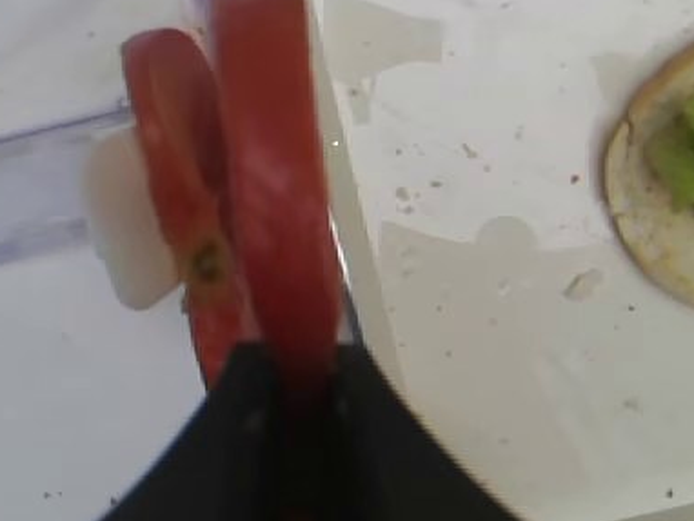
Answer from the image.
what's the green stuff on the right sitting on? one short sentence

it's on top of a round, pale bread-like piece.

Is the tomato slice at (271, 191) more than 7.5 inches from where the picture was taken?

No

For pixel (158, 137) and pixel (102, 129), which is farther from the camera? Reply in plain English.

Pixel (102, 129) is more distant.

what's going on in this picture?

a dark gripper is over a messy white surface with red tomato-like pieces near its tip, and there's a round bread-like piece with something green on it at the right.

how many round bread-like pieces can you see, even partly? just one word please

one

